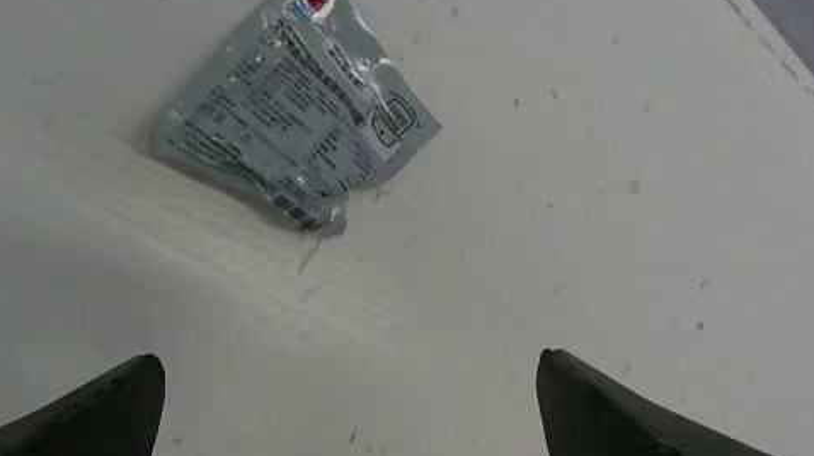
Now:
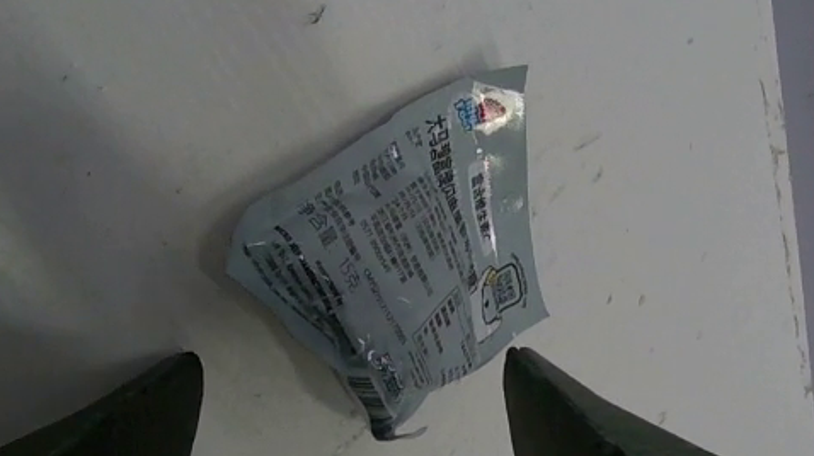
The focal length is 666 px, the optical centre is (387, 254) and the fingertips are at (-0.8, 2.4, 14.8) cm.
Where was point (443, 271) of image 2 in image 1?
[317, 116]
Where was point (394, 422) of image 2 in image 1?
[322, 222]
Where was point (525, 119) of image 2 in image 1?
out of view
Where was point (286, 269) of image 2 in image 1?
[199, 144]
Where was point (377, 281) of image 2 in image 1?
[264, 134]
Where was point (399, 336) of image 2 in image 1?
[291, 163]
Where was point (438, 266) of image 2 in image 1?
[311, 114]
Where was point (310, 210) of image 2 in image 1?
[204, 106]
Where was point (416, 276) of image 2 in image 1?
[294, 124]
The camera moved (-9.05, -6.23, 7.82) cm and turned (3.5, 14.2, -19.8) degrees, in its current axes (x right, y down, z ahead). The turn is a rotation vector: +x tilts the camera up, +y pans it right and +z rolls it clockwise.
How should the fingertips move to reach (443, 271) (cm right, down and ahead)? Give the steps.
In image 1: (317, 116)
Lens distortion: small
Corrected for the turn = (317, 116) rotated by (-3.5, -14.2, 19.8) degrees = (195, 107)
Shift in x = 195 - 443 = -248 px
Pixels from centre = 195 - 387 = -192 px
Depth = (focal length * move right - pixels from centre * move ahead) / shift = (666 * (-9.05) - (-192) * 7.82) / (-248) = (-6027.3 - (-1501.44)) / (-248) = -4525.86 / (-248) = 18.2 cm
Right of the camera = (x - centre x) * depth / focal length = (443 - 387) * 18.2 / 666 = 1.5 cm
Down from the camera = (y - centre y) * depth / focal length = (271 - 254) * 18.2 / 666 = 0.5 cm
From the fingertips = (right, down, depth) - fingertips = (1.5, 0.5, 18.2) - (-0.8, 2.4, 14.8) = (2.3, -1.9, 3.4) cm
Between the fingers? no
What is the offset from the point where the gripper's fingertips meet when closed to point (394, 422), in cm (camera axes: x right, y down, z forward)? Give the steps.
In image 1: (322, 222)
Lens distortion: small
Corrected for the turn = (322, 222) rotated by (-3.5, -14.2, 19.8) degrees = (160, 211)
Shift in x = 160 - 394 = -234 px
Pixels from centre = 160 - 387 = -227 px
Depth = (focal length * move right - pixels from centre * move ahead) / shift = (666 * (-9.05) - (-227) * 7.82) / (-234) = (-6027.3 - (-1775.14)) / (-234) = -4252.16 / (-234) = 18.2 cm
Right of the camera = (x - centre x) * depth / focal length = (394 - 387) * 18.2 / 666 = 0.2 cm
Down from the camera = (y - centre y) * depth / focal length = (422 - 254) * 18.2 / 666 = 4.6 cm
From the fingertips = (right, down, depth) - fingertips = (0.2, 4.6, 18.2) - (-0.8, 2.4, 14.8) = (1.0, 2.2, 3.4) cm
Between the fingers? no
